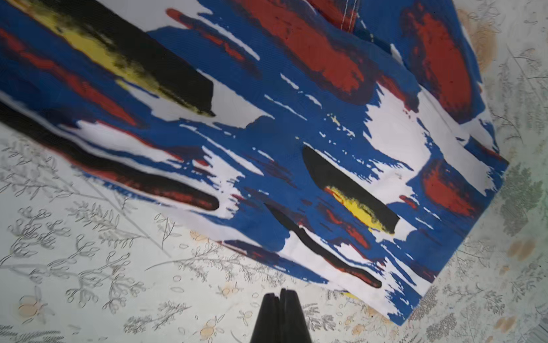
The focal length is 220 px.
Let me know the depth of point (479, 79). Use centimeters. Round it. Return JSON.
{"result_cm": 24}

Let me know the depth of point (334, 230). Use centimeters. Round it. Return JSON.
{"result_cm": 23}

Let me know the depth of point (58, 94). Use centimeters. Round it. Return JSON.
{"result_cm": 14}

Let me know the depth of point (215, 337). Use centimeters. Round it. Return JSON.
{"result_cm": 23}

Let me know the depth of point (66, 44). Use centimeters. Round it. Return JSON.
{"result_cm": 13}

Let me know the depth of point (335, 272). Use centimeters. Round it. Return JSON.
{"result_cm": 25}

